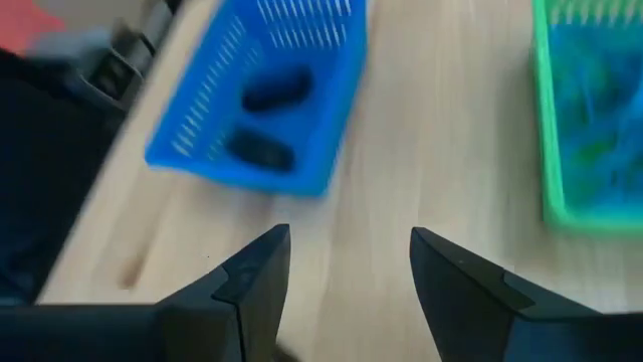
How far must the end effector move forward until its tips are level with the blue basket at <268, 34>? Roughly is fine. 0.20 m ahead.
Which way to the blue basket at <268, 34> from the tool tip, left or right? left
